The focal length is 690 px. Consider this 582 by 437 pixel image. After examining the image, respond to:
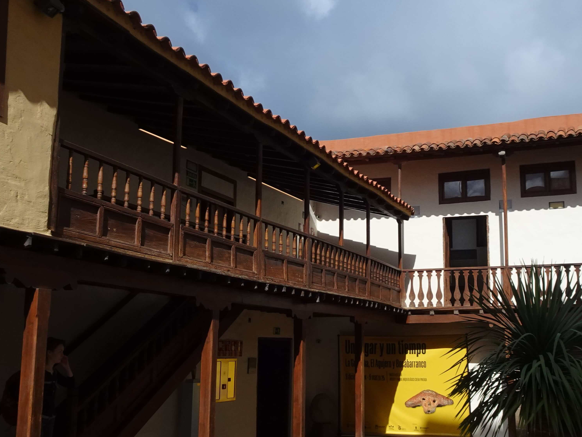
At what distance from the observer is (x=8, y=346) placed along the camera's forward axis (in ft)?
28.0

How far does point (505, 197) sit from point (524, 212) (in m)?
1.08

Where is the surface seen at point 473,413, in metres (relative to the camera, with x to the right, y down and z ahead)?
(1.94, 2.08, 7.21)

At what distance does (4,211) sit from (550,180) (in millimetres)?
12929

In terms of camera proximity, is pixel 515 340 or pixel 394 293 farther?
pixel 394 293

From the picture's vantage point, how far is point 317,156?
1066 centimetres

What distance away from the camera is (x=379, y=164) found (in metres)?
17.2

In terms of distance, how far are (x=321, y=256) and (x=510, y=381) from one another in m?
4.30

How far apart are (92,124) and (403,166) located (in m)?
9.34

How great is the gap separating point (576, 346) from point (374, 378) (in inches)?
363

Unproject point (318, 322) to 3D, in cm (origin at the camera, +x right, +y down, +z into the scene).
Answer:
(71, 262, 1725)

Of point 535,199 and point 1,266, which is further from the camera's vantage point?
point 535,199

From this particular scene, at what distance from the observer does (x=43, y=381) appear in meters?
6.29

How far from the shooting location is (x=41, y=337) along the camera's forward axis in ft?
20.1

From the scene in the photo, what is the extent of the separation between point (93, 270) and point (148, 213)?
3.52 feet

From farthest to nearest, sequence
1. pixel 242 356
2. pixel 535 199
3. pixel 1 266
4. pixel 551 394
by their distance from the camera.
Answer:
pixel 535 199, pixel 242 356, pixel 551 394, pixel 1 266

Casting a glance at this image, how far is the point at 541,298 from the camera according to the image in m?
7.59

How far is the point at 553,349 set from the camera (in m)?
7.05

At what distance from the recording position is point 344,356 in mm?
16248

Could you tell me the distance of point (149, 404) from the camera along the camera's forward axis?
8671 mm

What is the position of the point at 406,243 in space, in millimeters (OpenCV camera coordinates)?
(2849, 624, 16922)

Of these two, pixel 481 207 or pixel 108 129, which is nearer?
pixel 108 129

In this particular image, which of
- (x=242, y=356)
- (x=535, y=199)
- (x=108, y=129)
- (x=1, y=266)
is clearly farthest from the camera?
(x=535, y=199)
